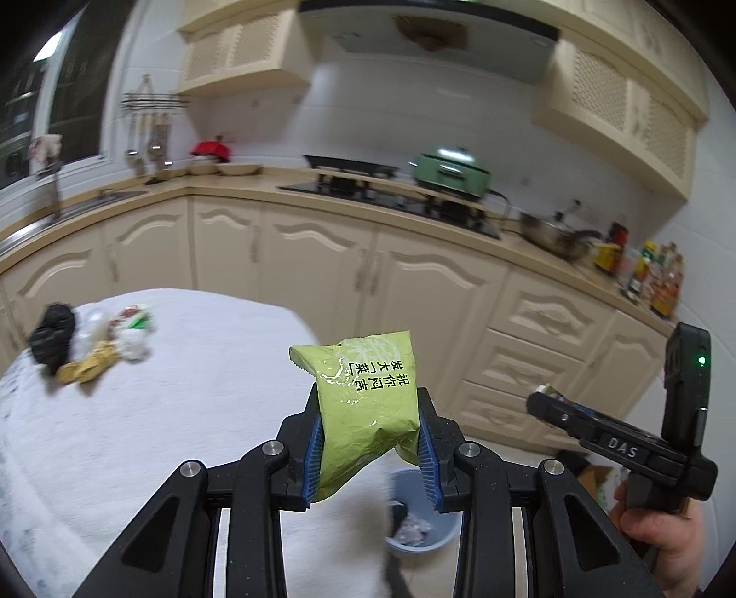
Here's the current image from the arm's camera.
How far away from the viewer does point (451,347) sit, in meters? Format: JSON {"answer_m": 1.000}
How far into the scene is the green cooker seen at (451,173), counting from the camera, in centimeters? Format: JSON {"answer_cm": 82.0}
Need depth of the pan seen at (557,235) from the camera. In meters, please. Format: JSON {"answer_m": 0.899}
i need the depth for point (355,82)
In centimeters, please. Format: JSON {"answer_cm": 111.6}
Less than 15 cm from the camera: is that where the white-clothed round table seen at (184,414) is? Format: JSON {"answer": false}
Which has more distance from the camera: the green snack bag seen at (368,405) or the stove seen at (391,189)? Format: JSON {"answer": "stove"}
